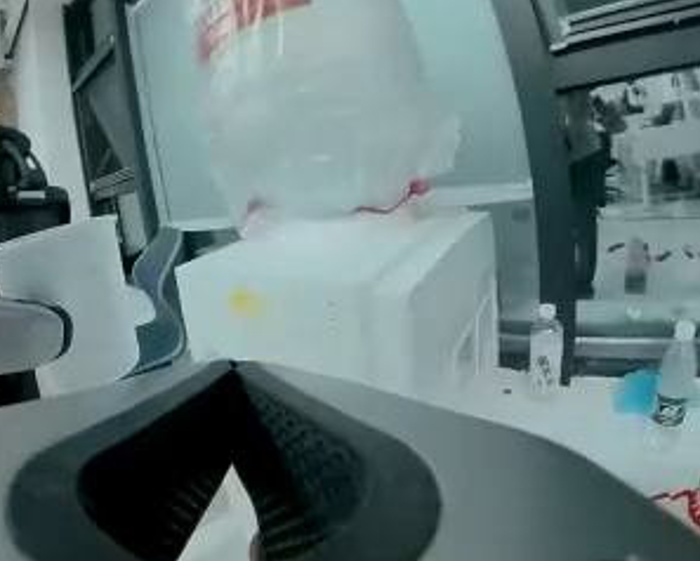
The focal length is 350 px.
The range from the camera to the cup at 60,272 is 0.118 m.
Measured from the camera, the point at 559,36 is 0.583 m away.
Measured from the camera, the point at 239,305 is 0.330 m away.
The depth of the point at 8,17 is 1.471 m.
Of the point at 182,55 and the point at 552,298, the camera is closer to the point at 552,298.
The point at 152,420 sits 0.071 m from the camera.
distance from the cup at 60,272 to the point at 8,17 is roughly 3.571 m
